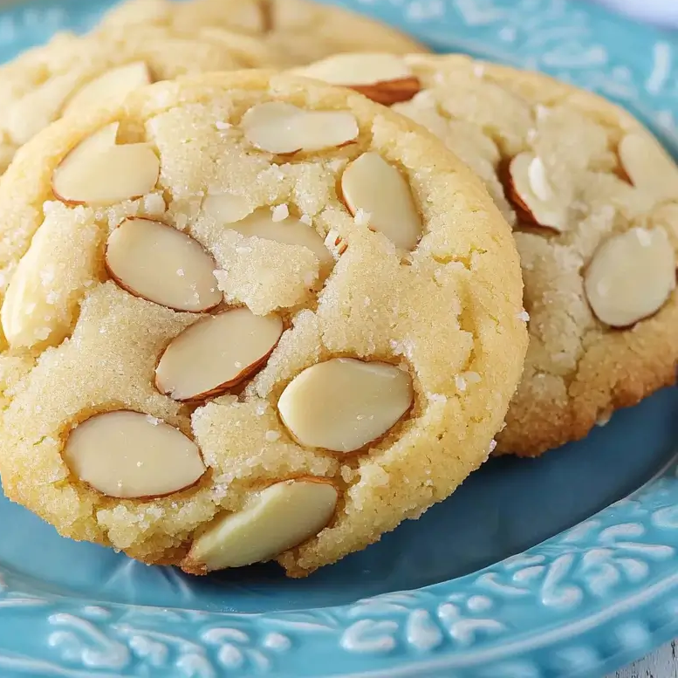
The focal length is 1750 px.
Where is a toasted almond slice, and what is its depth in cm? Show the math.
Position in the image: (264, 525)
Edge pixels: (182, 568), (336, 489)
Apparent size = √((336 - 182)² + (568 - 489)²) = 173 px
Real size ≈ 2.1 cm
Distance from the camera = focal length · real size / apparent size = 1750 · 2.1 / 173 = 21.2 cm
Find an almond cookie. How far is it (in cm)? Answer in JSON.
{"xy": [233, 325], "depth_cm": 22.2}
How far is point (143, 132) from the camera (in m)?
0.24
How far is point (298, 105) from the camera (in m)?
0.24
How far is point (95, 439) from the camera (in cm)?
21.8
